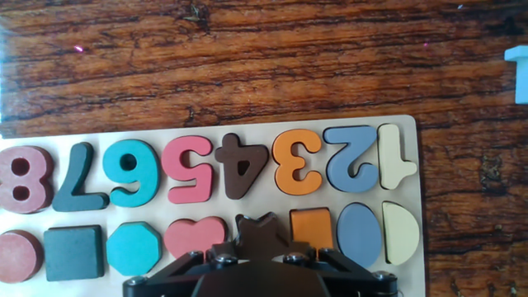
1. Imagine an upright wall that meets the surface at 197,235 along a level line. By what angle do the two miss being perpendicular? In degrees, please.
2
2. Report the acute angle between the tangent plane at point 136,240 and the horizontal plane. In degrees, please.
1
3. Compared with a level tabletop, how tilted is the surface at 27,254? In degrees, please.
1
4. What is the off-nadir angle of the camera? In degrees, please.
4
